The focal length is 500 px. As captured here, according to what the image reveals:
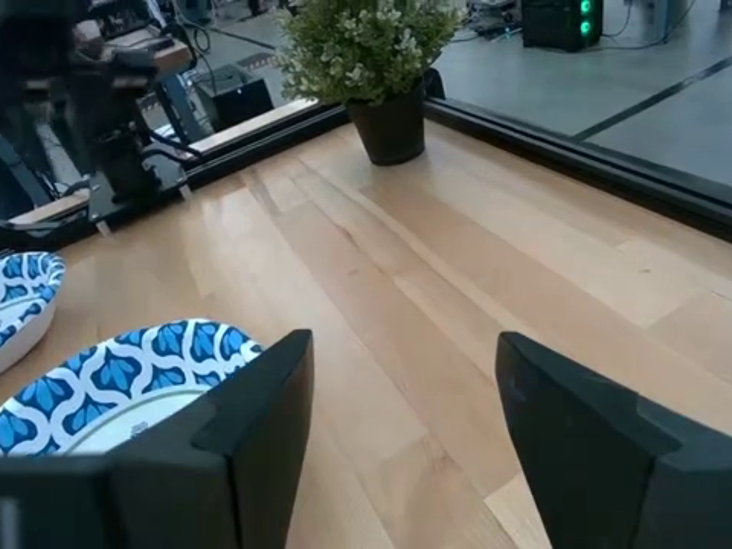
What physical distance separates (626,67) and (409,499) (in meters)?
3.31

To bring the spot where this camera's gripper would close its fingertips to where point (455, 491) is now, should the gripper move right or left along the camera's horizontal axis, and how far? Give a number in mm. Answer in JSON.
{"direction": "right", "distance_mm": 34}

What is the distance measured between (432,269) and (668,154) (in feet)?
6.91

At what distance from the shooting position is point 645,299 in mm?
309

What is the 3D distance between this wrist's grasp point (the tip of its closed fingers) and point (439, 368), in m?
0.21

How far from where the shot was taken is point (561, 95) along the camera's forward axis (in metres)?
2.80

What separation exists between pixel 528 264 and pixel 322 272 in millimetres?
168

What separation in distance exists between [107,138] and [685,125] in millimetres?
2432

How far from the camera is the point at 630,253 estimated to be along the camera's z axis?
34.5 centimetres

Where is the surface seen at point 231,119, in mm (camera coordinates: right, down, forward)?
(-631, -723, 2296)

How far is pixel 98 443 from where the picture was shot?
0.30m

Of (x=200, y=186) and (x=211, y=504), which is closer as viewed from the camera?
(x=211, y=504)

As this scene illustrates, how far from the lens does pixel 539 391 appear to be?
86 mm

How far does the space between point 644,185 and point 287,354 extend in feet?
1.23

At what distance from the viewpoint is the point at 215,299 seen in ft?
1.42

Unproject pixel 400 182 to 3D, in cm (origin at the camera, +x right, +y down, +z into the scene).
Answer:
(3.6, -9.7, 52.0)

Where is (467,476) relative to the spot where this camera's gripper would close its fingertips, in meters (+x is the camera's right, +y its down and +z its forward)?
(0.040, 0.083, 0.138)

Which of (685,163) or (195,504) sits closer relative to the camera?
(195,504)

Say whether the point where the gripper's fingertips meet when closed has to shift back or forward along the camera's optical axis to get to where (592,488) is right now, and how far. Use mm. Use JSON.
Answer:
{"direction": "back", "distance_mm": 38}

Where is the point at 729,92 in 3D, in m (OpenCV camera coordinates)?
(1.738, -0.872, 2.331)

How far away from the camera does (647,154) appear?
2.07 meters

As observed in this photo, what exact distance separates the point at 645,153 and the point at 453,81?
1.68 m

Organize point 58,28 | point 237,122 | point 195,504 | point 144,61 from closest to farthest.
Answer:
point 195,504, point 58,28, point 144,61, point 237,122

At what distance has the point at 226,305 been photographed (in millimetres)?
420

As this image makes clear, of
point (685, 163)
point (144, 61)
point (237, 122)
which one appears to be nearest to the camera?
point (144, 61)

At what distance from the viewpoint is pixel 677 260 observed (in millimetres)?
328

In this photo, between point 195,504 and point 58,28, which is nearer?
point 195,504
